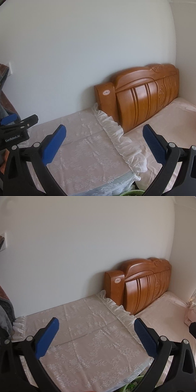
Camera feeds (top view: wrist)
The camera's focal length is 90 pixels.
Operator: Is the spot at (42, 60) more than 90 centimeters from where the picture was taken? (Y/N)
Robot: N
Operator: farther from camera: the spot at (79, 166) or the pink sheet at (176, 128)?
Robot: The pink sheet at (176, 128)
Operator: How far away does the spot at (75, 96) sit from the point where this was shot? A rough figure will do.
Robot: 71 centimeters
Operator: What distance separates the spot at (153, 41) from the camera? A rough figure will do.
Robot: 78 centimeters
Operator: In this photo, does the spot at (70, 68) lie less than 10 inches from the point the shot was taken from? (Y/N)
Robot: N
